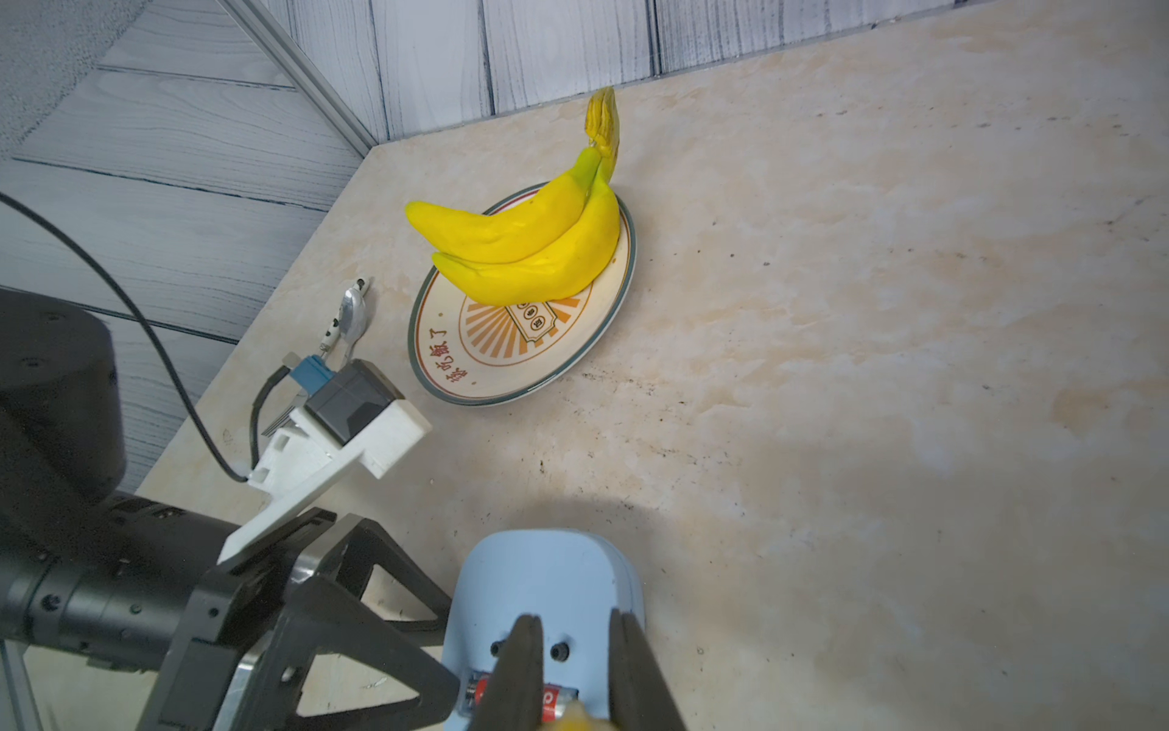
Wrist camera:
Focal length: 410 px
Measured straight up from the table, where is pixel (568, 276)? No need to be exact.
3 cm.
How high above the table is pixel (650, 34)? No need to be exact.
2 cm.
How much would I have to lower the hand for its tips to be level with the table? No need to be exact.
12 cm.
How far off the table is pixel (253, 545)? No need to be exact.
11 cm.
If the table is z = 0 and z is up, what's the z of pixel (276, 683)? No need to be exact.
10 cm.
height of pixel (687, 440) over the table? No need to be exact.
0 cm.
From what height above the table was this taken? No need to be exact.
22 cm.
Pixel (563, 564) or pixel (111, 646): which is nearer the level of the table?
Pixel (563, 564).
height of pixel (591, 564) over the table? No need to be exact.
4 cm.
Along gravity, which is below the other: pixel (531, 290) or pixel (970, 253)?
Pixel (970, 253).
